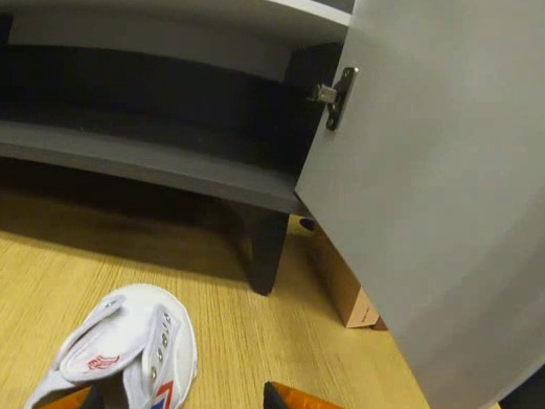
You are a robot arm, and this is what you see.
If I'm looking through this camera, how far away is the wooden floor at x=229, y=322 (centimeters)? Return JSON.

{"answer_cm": 29.7}

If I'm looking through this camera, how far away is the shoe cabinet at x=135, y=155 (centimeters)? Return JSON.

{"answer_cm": 29.5}

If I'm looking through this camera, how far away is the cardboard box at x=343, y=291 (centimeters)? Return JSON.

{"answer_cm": 37.1}

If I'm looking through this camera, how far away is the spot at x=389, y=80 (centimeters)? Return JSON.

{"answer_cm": 20.8}

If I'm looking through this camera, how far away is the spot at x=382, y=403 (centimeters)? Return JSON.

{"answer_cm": 26.0}

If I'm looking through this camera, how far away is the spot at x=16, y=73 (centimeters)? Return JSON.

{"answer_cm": 41.7}

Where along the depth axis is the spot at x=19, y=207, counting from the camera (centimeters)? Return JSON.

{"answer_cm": 32.8}

